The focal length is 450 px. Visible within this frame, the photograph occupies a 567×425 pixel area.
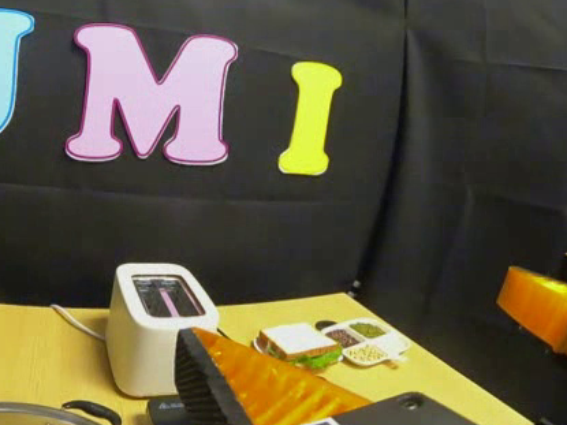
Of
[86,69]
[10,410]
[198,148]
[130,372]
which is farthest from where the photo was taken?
[198,148]

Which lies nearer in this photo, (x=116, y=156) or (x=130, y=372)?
(x=130, y=372)

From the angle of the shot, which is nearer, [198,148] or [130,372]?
[130,372]

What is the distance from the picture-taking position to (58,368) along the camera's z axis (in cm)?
60.7

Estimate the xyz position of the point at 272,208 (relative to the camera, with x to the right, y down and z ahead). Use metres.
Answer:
(-0.024, -0.010, 0.953)

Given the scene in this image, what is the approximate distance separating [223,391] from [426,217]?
1064 millimetres

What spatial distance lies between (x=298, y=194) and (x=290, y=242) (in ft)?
0.393

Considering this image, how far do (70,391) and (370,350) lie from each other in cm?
52.5

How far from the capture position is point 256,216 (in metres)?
0.939

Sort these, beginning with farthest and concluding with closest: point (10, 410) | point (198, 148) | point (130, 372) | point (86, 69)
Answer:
1. point (198, 148)
2. point (86, 69)
3. point (130, 372)
4. point (10, 410)

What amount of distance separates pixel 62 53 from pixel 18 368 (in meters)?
0.639

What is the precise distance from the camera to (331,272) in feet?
3.511

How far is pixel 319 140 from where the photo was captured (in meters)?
0.972

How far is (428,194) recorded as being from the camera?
108.7cm

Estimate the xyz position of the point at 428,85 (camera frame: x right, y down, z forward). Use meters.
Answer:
(0.399, -0.323, 1.049)

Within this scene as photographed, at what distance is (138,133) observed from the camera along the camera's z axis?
2.565ft

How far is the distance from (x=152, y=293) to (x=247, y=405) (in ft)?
1.907

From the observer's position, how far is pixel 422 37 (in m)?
1.036

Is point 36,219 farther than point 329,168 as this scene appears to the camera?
No

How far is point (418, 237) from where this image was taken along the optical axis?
1101mm

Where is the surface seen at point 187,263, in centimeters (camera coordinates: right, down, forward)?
(-19.2, 11.9, 89.3)

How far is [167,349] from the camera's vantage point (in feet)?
1.832

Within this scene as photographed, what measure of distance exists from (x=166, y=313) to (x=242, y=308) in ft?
1.188
